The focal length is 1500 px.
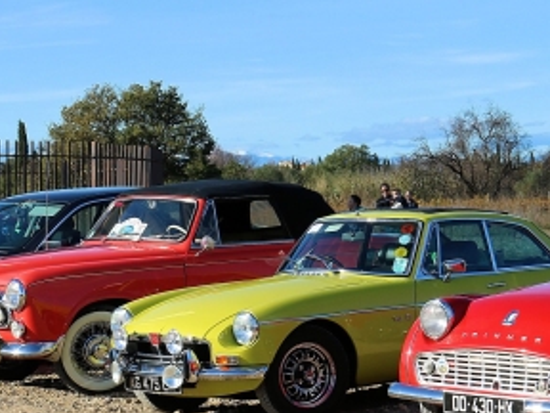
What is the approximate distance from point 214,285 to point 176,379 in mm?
1328

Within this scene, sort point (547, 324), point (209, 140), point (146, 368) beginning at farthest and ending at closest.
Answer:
point (209, 140), point (146, 368), point (547, 324)

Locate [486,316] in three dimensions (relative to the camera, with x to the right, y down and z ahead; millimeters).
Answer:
(1223, 636, 8696)

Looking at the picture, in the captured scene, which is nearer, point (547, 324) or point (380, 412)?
point (547, 324)

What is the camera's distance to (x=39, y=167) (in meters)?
21.5

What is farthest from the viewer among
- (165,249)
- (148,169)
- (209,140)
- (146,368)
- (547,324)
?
(209,140)

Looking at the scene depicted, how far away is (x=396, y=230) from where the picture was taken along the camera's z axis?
1093cm

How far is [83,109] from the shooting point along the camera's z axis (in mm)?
47056

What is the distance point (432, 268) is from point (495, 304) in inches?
75.1

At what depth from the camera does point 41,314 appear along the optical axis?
37.8 ft

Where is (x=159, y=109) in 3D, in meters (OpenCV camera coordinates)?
(-3.56, -2.98, 46.34)

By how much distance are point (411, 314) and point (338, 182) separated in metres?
36.3

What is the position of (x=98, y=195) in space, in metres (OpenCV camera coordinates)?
(-1.62, -0.10, 13.89)

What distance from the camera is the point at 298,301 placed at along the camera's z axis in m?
10.0

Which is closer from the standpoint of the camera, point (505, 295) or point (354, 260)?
point (505, 295)

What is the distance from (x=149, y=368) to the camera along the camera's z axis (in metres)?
10.2

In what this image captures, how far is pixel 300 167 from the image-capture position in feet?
189

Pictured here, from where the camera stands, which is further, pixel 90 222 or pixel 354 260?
pixel 90 222

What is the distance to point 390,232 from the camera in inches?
430

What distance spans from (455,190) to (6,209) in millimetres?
38215

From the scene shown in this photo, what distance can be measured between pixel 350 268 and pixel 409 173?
132 feet

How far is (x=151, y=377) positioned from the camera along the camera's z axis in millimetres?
10117

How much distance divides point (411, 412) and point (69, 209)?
4.49 metres
